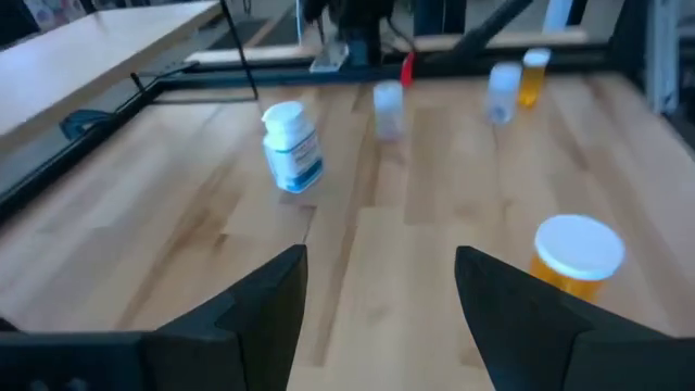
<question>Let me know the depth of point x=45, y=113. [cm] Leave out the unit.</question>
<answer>24.8</answer>
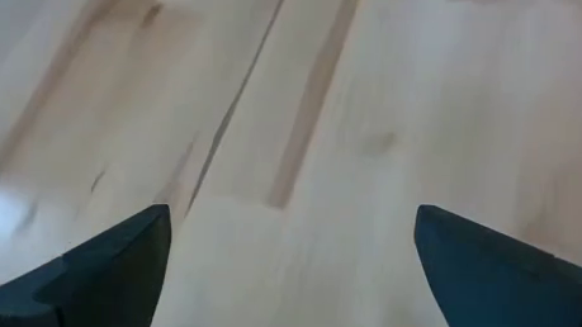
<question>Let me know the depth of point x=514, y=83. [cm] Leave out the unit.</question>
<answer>19.3</answer>
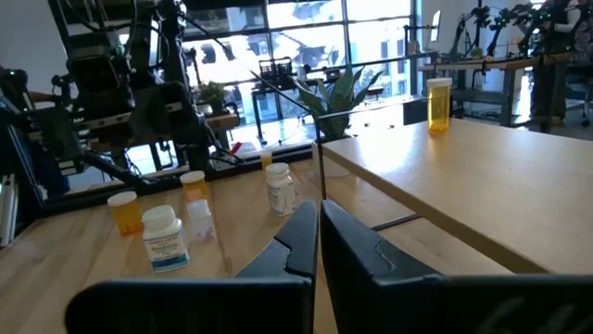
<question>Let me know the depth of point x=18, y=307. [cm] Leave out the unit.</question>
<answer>38.1</answer>
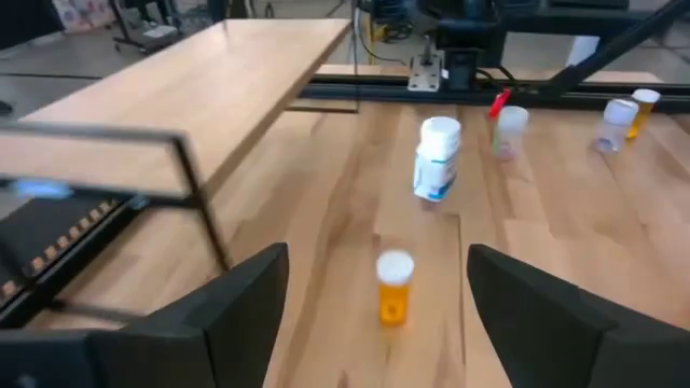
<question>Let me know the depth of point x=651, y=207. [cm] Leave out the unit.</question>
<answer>35.8</answer>
